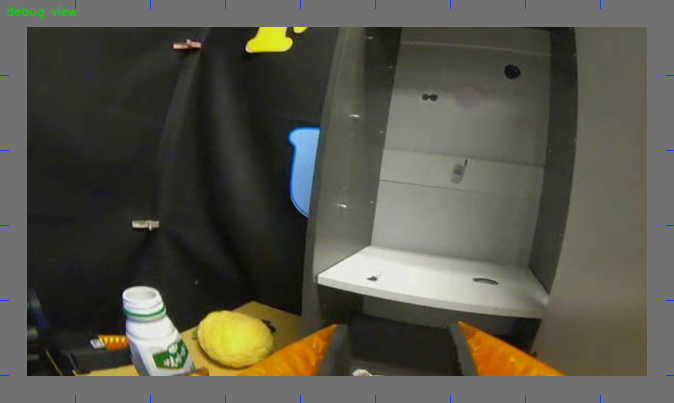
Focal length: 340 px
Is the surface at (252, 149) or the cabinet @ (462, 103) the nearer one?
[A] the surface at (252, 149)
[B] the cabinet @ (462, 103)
[B]

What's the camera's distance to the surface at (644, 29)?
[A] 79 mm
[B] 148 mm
[B]

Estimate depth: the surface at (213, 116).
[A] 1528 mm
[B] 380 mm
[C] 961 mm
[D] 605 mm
[C]

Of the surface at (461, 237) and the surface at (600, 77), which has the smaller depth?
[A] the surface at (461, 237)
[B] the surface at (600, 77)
[B]

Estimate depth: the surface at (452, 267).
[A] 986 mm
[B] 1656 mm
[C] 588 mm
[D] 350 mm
[C]

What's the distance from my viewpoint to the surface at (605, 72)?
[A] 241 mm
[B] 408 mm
[A]

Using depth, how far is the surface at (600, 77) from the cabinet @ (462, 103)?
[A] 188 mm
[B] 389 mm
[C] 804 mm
[B]

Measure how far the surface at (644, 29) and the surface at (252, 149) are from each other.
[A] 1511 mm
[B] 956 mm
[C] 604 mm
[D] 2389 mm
[B]

